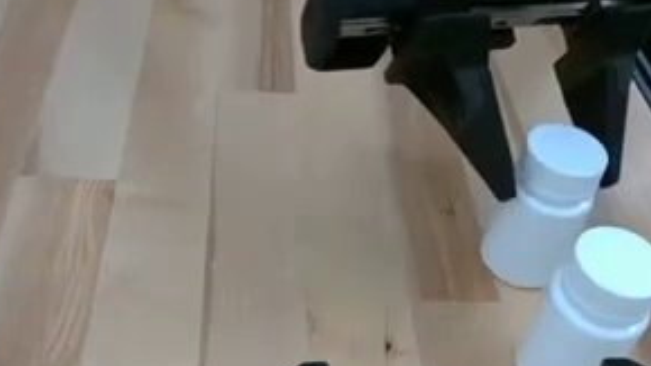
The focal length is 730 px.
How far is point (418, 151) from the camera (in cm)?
40.3
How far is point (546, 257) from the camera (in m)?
0.335
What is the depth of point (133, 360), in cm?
28.2
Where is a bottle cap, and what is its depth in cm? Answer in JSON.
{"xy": [564, 162], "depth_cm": 30.2}
